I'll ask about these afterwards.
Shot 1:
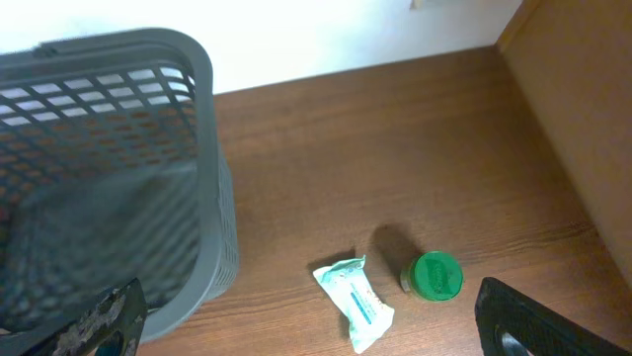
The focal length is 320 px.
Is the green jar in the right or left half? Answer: right
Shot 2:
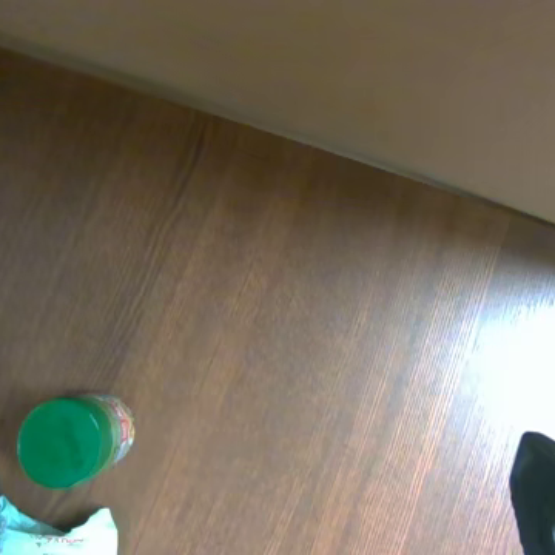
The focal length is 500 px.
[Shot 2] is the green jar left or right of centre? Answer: left
